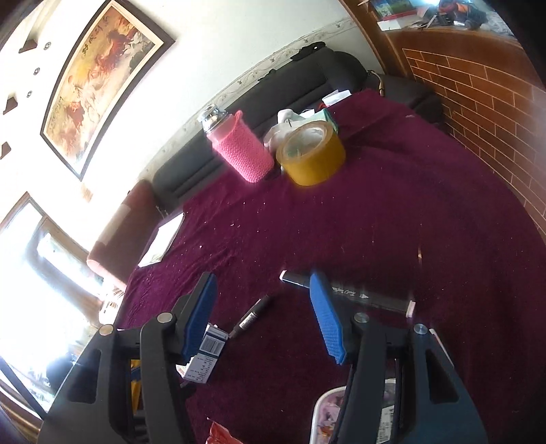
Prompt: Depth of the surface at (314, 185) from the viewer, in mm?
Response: Around 312 millimetres.

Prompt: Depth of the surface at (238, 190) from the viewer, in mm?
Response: Around 476 millimetres.

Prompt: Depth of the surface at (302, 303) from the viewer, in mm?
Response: Around 204 millimetres.

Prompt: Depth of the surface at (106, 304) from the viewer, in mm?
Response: Around 1938 millimetres.

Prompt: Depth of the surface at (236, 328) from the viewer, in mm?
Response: Around 229 millimetres.

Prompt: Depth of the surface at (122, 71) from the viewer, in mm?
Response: Around 1080 millimetres.

